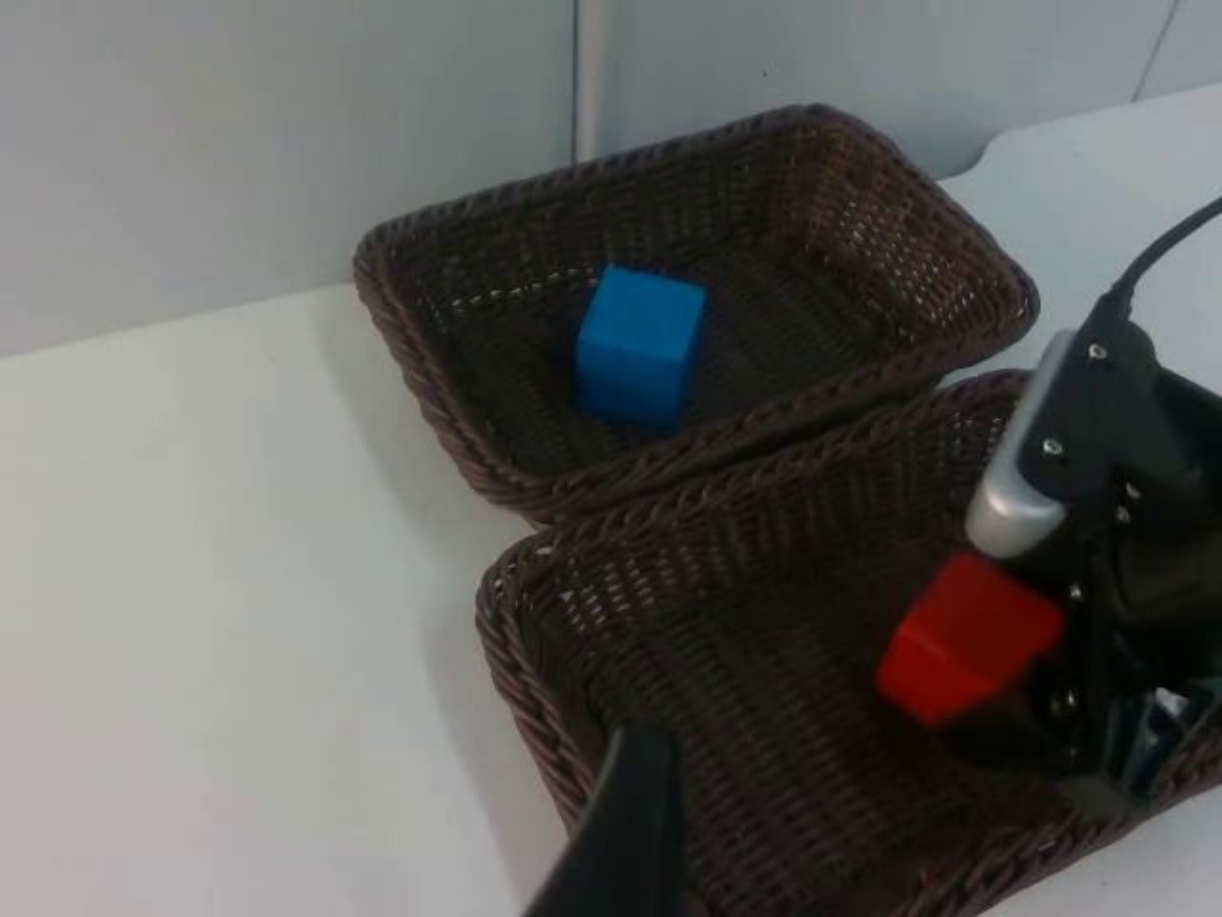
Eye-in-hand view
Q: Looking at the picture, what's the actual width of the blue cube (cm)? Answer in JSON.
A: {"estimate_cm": 5.2}
